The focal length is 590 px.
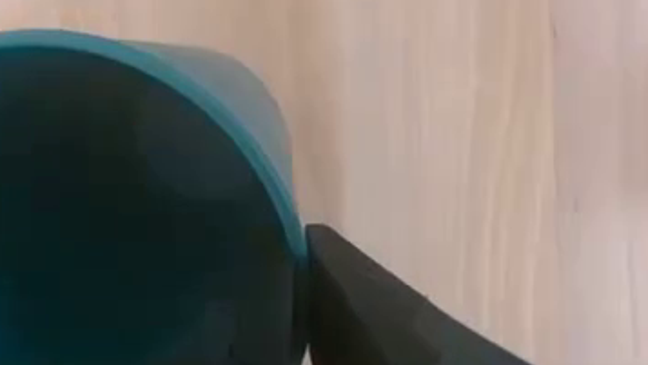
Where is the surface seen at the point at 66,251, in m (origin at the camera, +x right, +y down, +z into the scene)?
(-0.068, 0.018, 0.147)

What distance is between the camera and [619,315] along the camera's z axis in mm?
300

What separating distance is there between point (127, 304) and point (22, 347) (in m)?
0.03

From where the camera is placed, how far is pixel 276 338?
7.1 centimetres

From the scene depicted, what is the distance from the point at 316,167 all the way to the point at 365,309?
209mm

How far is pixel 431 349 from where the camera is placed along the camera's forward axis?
0.217ft

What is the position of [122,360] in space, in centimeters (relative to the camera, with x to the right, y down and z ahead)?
(-4.7, 4.2, 13.4)

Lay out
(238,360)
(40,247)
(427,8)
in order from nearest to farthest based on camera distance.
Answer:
(238,360) → (40,247) → (427,8)

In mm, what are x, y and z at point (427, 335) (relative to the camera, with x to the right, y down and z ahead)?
(11, 17, 69)

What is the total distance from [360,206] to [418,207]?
0.03m

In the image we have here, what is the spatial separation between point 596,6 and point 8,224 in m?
0.28

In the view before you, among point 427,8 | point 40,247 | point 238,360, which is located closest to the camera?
point 238,360

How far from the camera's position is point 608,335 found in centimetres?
30.0

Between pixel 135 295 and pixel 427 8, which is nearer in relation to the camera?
pixel 135 295

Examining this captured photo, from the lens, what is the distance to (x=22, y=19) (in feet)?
1.01

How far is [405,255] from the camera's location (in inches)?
10.98

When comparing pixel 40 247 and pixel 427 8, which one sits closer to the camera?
pixel 40 247

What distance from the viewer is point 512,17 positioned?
0.27 meters

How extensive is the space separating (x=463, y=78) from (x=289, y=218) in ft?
0.65

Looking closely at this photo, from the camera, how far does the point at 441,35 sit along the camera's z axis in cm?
26.9

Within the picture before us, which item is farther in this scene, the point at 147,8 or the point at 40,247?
the point at 147,8

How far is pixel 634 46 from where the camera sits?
0.30 metres

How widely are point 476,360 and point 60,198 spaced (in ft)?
0.40
